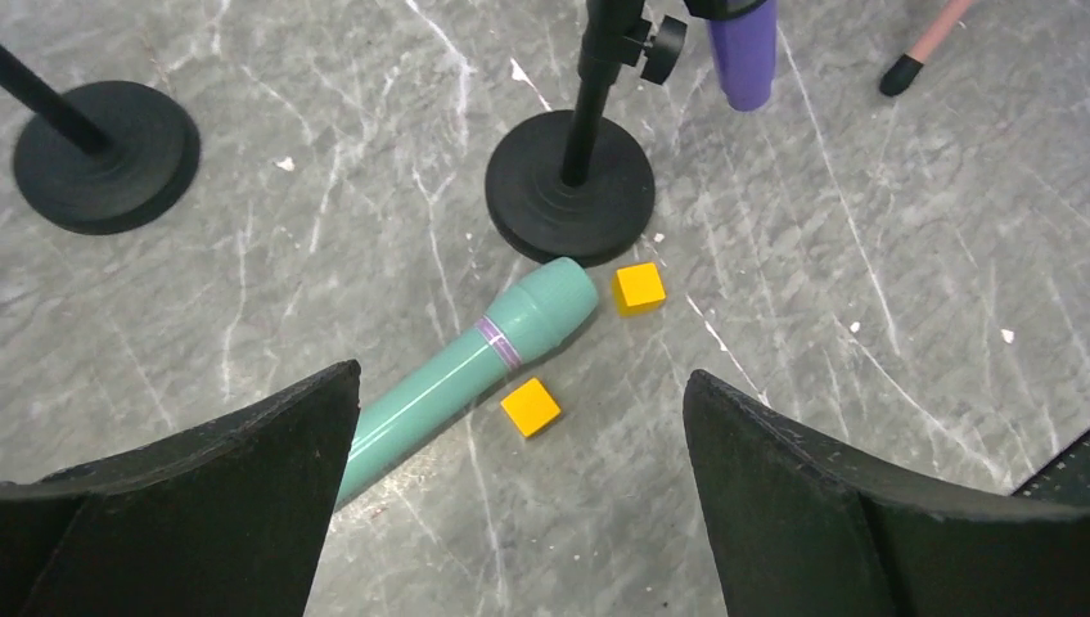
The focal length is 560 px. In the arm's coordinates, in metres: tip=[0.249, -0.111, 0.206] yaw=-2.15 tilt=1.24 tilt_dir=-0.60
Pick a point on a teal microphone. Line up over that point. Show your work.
Teal microphone: at (539, 311)
Going straight down, the gripper lands at: (513, 451)
Offset right in the picture ~ 0.012 m
Offset up in the picture ~ 0.073 m
Picture right, in the arm's axes = (cos(yaw), sin(yaw)) = (cos(-2.15), sin(-2.15)) = (-0.547, -0.837)
Picture up, in the arm's axes = (-sin(yaw), cos(yaw)) = (0.837, -0.547)
Move = offset right * picture right + offset up * picture up = 0.012 * (-0.547, -0.837) + 0.073 * (0.837, -0.547) = (0.055, -0.050) m
Target = tip + move = (0.249, -0.111) + (0.055, -0.050) = (0.304, -0.161) m
Length of the move = sqrt(0.055**2 + (-0.050)**2) = 0.074 m
Lined up to begin with (within 0.02 m)? 0.074 >= 0.02, so no
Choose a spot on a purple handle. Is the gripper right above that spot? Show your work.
Purple handle: at (743, 35)
Going straight down, the gripper lands at: (513, 451)
Offset right in the picture ~ 0.102 m
Offset up in the picture ~ 0.178 m
Picture right, in the arm's axes = (cos(yaw), sin(yaw)) = (cos(-2.15), sin(-2.15)) = (-0.547, -0.837)
Picture up, in the arm's axes = (-sin(yaw), cos(yaw)) = (0.837, -0.547)
Move = offset right * picture right + offset up * picture up = 0.102 * (-0.547, -0.837) + 0.178 * (0.837, -0.547) = (0.093, -0.183) m
Target = tip + move = (0.249, -0.111) + (0.093, -0.183) = (0.342, -0.294) m
Length of the move = sqrt(0.093**2 + (-0.183)**2) = 0.205 m
Lined up (within 0.02 m)? 0.205 >= 0.02, so no
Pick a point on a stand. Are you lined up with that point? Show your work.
Stand: at (107, 148)
Going straight down, the gripper lands at: (513, 451)
Offset right in the picture ~ -0.267 m
Offset up in the picture ~ 0.182 m
Picture right, in the arm's axes = (cos(yaw), sin(yaw)) = (cos(-2.15), sin(-2.15)) = (-0.547, -0.837)
Picture up, in the arm's axes = (-sin(yaw), cos(yaw)) = (0.837, -0.547)
Move = offset right * picture right + offset up * picture up = -0.267 * (-0.547, -0.837) + 0.182 * (0.837, -0.547) = (0.298, 0.124) m
Target = tip + move = (0.249, -0.111) + (0.298, 0.124) = (0.547, 0.013) m
Length of the move = sqrt(0.298**2 + 0.124**2) = 0.323 m
Lined up (within 0.02 m)? 0.323 >= 0.02, so no
